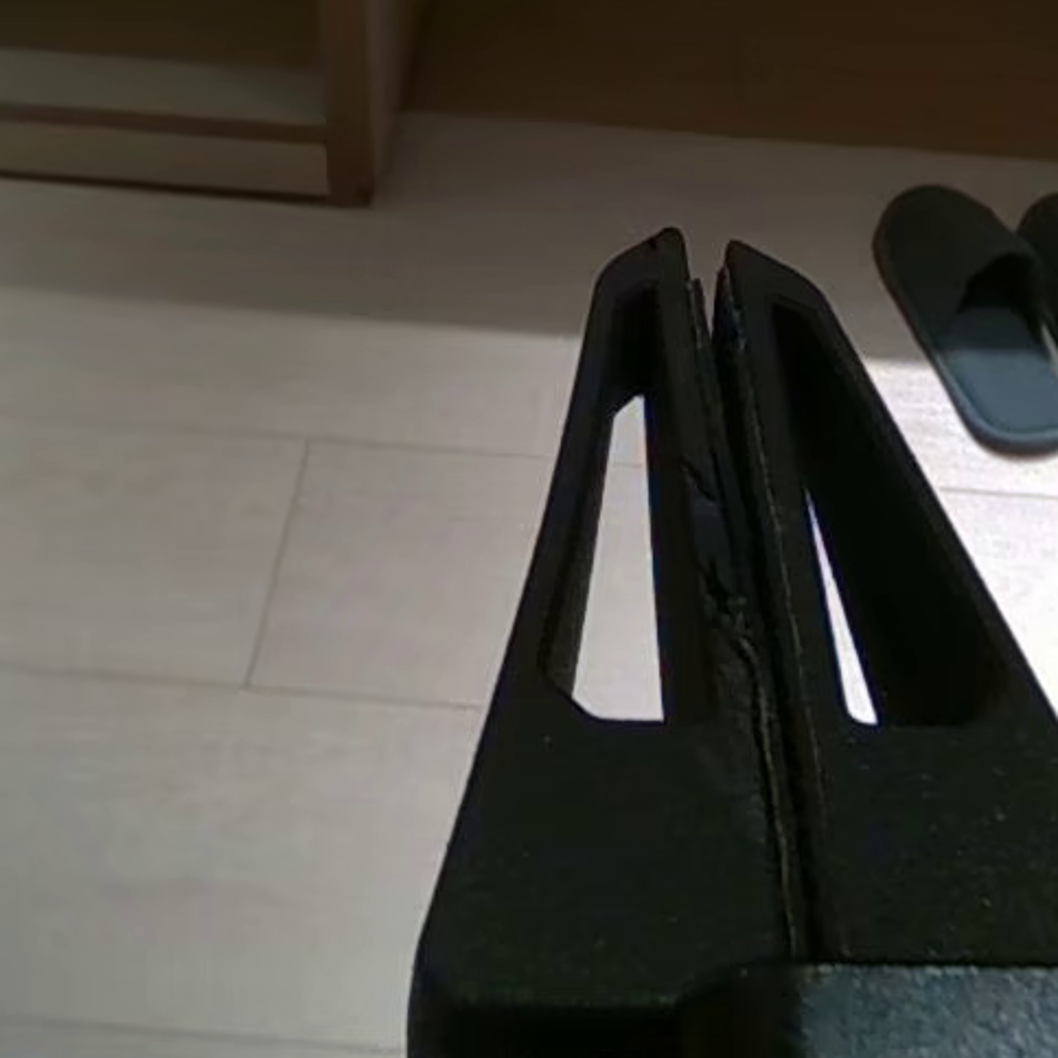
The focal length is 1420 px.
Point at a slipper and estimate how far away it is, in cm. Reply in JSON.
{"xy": [953, 257], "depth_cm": 107.9}
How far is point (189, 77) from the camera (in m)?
1.132
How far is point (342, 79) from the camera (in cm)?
106.4
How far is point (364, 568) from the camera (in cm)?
89.6
